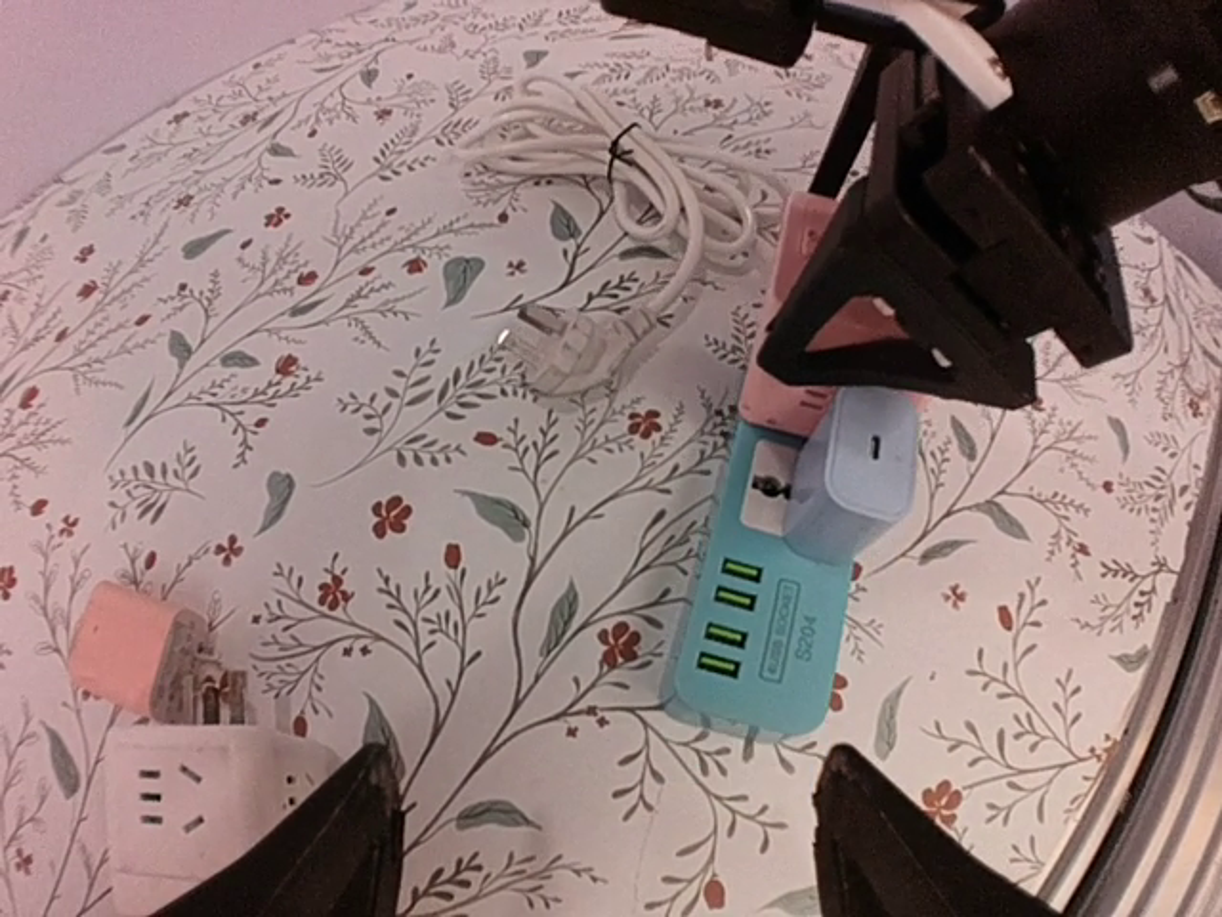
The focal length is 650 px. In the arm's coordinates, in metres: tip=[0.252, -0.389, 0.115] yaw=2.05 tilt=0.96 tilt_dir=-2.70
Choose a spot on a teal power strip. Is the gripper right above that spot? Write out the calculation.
Teal power strip: at (757, 648)
Where the gripper would land: (588, 790)
Offset right in the picture ≈ 0.049 m
Offset up in the picture ≈ 0.041 m
Picture right, in the arm's axes = (cos(yaw), sin(yaw)) = (cos(2.05), sin(2.05)) = (-0.461, 0.887)
Picture up, in the arm's axes = (-sin(yaw), cos(yaw)) = (-0.887, -0.461)
Move = offset right × picture right + offset up × picture up = 0.049 × (-0.461, 0.887) + 0.041 × (-0.887, -0.461) = (-0.059, 0.025) m
Goal = tip + move = (0.252, -0.389) + (-0.059, 0.025) = (0.193, -0.364) m
Distance to move = √((-0.059)² + 0.025²) = 0.064 m
Lined up (within 0.02 m)? 0.064 ≥ 0.02, so no
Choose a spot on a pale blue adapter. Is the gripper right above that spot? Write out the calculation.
Pale blue adapter: at (854, 478)
Where the gripper would land: (588, 790)
Offset right in the picture ≈ 0.069 m
Offset up in the picture ≈ 0.076 m
Picture right, in the arm's axes = (cos(yaw), sin(yaw)) = (cos(2.05), sin(2.05)) = (-0.461, 0.887)
Picture up, in the arm's axes = (-sin(yaw), cos(yaw)) = (-0.887, -0.461)
Move = offset right × picture right + offset up × picture up = 0.069 × (-0.461, 0.887) + 0.076 × (-0.887, -0.461) = (-0.099, 0.026) m
Goal = tip + move = (0.252, -0.389) + (-0.099, 0.026) = (0.153, -0.363) m
Distance to move = √((-0.099)² + 0.026²) = 0.102 m
Lined up (within 0.02 m)? 0.102 ≥ 0.02, so no
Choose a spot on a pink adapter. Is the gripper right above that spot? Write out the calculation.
Pink adapter: at (774, 405)
Where the gripper would land: (588, 790)
Offset right in the picture ≈ 0.060 m
Offset up in the picture ≈ 0.119 m
Picture right, in the arm's axes = (cos(yaw), sin(yaw)) = (cos(2.05), sin(2.05)) = (-0.461, 0.887)
Picture up, in the arm's axes = (-sin(yaw), cos(yaw)) = (-0.887, -0.461)
Move = offset right × picture right + offset up × picture up = 0.060 × (-0.461, 0.887) + 0.119 × (-0.887, -0.461) = (-0.133, -0.002) m
Goal = tip + move = (0.252, -0.389) + (-0.133, -0.002) = (0.119, -0.391) m
Distance to move = √((-0.133)² + (-0.002)²) = 0.133 m
Lined up (within 0.02 m)? 0.133 ≥ 0.02, so no
